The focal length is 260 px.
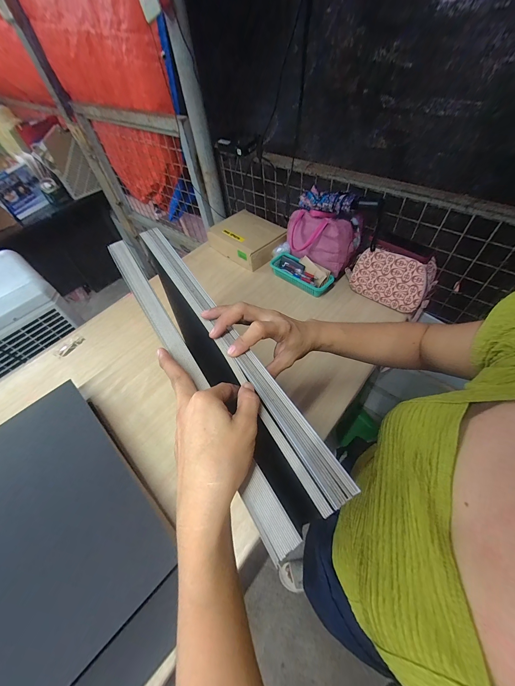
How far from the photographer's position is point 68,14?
1005mm

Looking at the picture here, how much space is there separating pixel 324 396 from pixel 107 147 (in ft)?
6.227

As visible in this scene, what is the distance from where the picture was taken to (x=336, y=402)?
0.655m

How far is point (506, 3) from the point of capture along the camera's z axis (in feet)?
1.902

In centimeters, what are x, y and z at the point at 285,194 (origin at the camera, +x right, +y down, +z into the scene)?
(10.7, -56.4, 97.5)

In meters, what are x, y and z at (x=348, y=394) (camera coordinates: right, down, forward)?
(0.234, 0.132, 0.663)

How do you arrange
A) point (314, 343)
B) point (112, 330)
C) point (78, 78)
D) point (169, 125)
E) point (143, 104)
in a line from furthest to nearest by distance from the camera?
1. point (78, 78)
2. point (143, 104)
3. point (169, 125)
4. point (112, 330)
5. point (314, 343)

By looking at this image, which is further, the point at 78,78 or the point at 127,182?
the point at 127,182

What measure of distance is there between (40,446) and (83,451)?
0.299 ft

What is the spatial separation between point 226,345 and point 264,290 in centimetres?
66.4

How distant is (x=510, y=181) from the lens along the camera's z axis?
2.038 ft

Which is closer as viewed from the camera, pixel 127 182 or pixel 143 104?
pixel 143 104

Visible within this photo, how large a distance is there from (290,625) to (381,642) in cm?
131.2

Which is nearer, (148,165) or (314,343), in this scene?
(314,343)

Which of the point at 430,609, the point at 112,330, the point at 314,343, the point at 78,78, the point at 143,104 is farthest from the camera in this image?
the point at 78,78

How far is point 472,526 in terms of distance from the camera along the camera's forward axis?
0.576 feet

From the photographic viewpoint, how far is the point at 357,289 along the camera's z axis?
868 millimetres

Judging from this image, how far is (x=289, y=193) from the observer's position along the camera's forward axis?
3.165 ft

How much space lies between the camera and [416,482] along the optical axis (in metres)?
0.212

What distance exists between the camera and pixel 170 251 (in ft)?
1.384

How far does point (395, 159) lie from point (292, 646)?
6.179 ft

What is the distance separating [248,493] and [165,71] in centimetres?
144.2

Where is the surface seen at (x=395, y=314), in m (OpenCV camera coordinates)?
(0.444, -0.093, 0.829)
